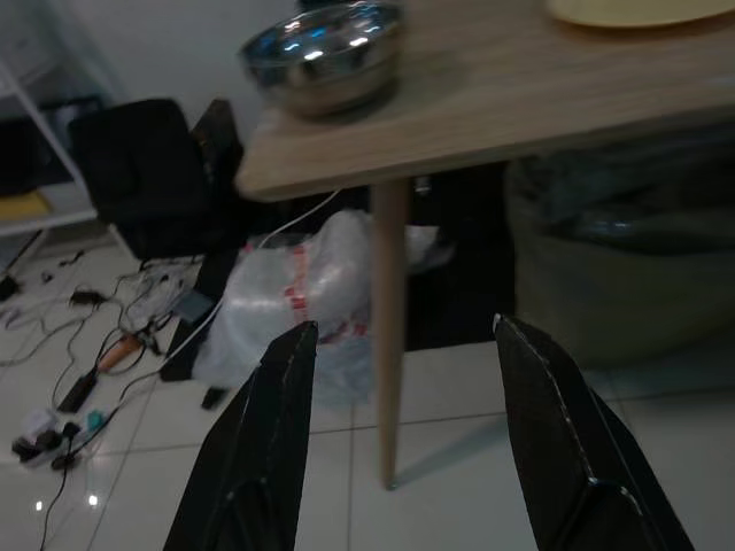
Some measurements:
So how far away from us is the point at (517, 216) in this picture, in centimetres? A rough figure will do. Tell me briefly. 82 centimeters.
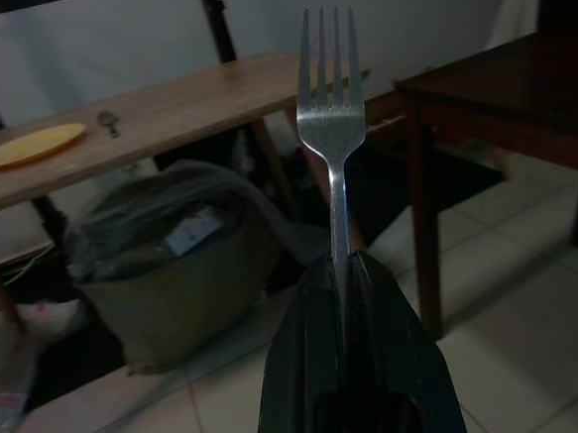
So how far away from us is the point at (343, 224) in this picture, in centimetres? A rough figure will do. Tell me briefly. 11 centimeters.
